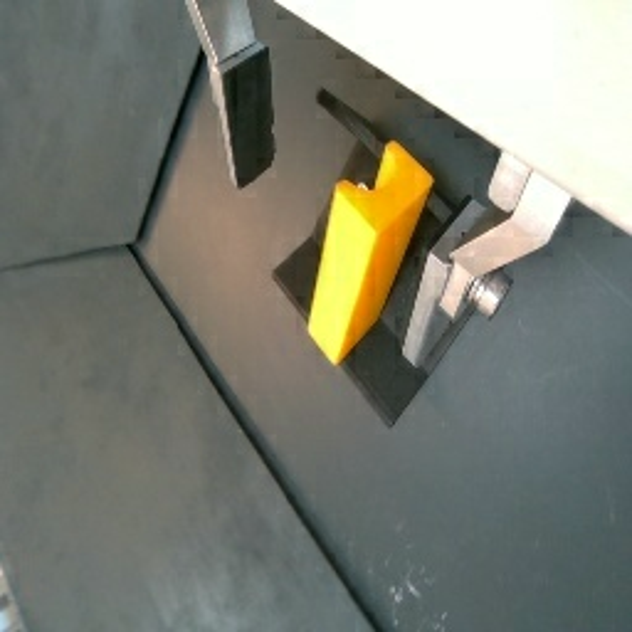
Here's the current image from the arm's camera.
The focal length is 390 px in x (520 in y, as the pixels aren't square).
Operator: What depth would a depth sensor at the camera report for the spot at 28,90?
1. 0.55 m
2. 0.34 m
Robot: 2.
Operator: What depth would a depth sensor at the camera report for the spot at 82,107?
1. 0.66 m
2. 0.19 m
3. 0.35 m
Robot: 3.
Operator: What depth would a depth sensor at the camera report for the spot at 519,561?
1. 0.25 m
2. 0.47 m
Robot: 1.
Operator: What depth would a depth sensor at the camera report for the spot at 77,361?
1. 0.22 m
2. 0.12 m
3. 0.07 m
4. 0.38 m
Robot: 4.
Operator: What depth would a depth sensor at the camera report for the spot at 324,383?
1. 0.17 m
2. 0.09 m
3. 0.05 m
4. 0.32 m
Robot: 4.
